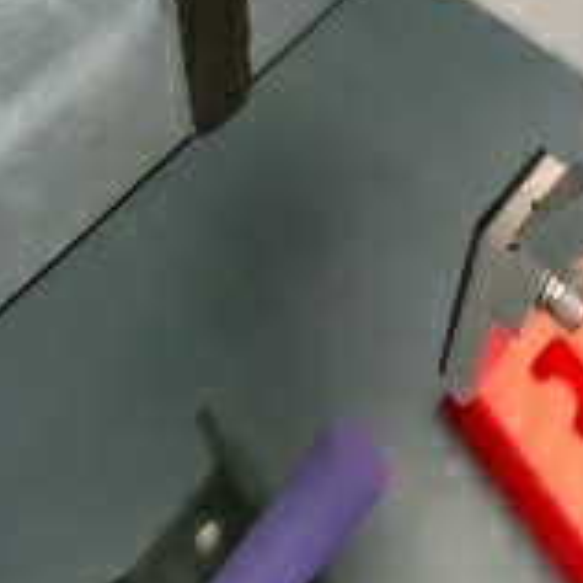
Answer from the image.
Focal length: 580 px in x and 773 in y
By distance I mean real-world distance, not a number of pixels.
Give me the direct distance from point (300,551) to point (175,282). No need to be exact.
Point (175,282) lies at a distance from point (300,551) of about 20 cm.
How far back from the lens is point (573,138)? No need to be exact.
Point (573,138) sits 43 cm from the camera.
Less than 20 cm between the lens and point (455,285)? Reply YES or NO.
NO
